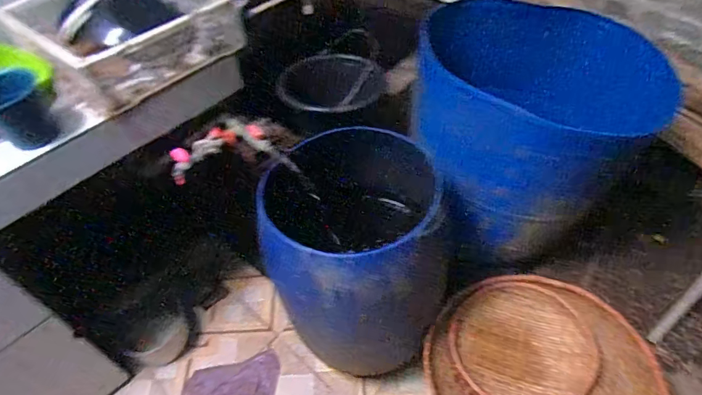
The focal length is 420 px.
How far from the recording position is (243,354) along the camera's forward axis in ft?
4.826

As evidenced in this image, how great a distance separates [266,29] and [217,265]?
38.20 inches

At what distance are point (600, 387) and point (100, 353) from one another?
1492 mm

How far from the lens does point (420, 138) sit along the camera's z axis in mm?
1312

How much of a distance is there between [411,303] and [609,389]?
57.4 cm

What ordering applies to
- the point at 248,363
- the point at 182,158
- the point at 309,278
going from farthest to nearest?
the point at 248,363 → the point at 309,278 → the point at 182,158

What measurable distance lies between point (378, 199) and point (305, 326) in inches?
18.57

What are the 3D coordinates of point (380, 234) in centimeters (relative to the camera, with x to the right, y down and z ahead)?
(9.6, 12.1, 137.4)

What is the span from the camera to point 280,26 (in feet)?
5.883

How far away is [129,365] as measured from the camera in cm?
141.5

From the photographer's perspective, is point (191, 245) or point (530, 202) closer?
point (530, 202)

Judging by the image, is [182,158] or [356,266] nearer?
[182,158]

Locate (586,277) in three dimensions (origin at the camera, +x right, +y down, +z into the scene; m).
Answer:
(0.807, 0.277, 1.475)

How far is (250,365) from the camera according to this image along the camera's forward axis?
144.5 centimetres

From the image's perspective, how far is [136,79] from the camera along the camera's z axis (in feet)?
3.273

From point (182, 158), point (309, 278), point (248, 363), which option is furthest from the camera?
point (248, 363)

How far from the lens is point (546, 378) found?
114.4 centimetres

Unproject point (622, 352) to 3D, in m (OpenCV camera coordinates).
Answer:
(0.698, 0.401, 1.100)

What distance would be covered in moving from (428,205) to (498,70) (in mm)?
460

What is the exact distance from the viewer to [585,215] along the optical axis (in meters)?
1.340

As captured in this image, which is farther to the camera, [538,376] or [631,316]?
[631,316]

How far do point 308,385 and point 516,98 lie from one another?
1.130 m

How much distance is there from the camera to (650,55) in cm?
116.3
